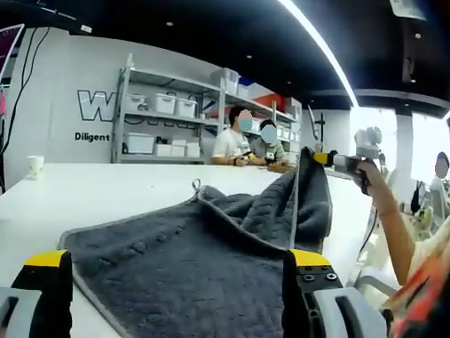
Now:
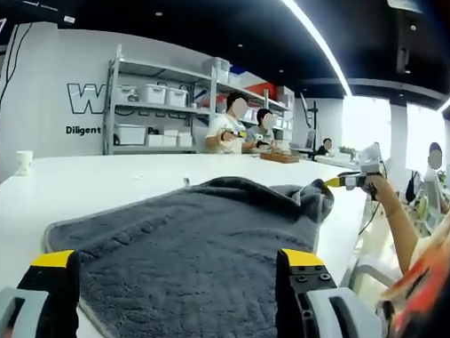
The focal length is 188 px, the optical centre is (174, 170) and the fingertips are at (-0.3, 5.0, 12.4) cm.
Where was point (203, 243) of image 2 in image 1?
[215, 253]
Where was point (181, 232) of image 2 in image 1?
[194, 242]
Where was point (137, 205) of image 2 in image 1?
[149, 214]
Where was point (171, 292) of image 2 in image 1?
[186, 298]
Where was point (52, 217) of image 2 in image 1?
[67, 223]
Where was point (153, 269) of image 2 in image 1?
[168, 276]
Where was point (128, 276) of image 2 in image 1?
[145, 283]
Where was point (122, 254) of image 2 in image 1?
[139, 262]
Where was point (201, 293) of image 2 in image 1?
[214, 299]
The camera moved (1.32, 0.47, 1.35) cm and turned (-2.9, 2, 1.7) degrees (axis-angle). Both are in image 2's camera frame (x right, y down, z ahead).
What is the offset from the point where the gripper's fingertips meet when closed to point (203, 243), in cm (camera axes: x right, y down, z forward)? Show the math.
Match in image 1: (215, 253)
Lens distortion: small
With the camera's turn undone = (215, 253) rotated by (2.9, -2, -1.7) degrees = (210, 240)
Shift in x = 210 - 203 = 7 px, too small to triangulate
Estimated depth ≈ 23.8 cm
Right of the camera ≈ 3.9 cm
Down from the camera ≈ 9.8 cm
Offset = (right, down, depth) - fingertips = (3.9, 9.8, 23.8) - (-0.3, 5.0, 12.4) = (4.2, 4.8, 11.4) cm
Between the fingers? no
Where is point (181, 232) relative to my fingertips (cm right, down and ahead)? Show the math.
Match in image 1: (194, 242)
Lens distortion: small
With the camera's turn undone = (194, 242) rotated by (2.9, -2, -1.7) degrees = (189, 231)
Shift in x = 189 - 181 = 8 px, too small to triangulate
Estimated depth ≈ 26.5 cm
Right of the camera ≈ 1.0 cm
Down from the camera ≈ 9.1 cm
Offset = (right, down, depth) - fingertips = (1.0, 9.1, 26.5) - (-0.3, 5.0, 12.4) = (1.3, 4.1, 14.1) cm
Between the fingers? no
